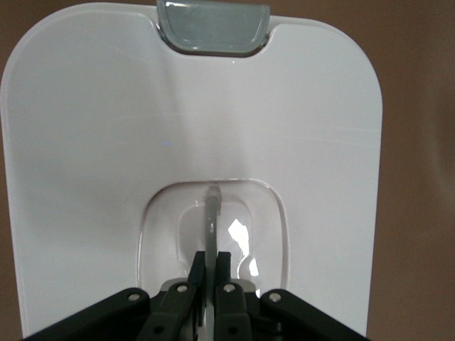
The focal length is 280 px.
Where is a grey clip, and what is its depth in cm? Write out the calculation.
Pixel: (200, 28)
Opposite edges: (159, 24), (266, 32)
Span in the image = √((266 - 159)² + (32 - 24)²) = 107 px
Real span ≈ 5.8 cm
Depth = focal length · real span / span in the image = 280 · 5.8 / 107 = 15.2 cm
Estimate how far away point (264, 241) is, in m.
0.178
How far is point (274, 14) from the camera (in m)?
0.395
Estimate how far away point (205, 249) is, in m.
0.152
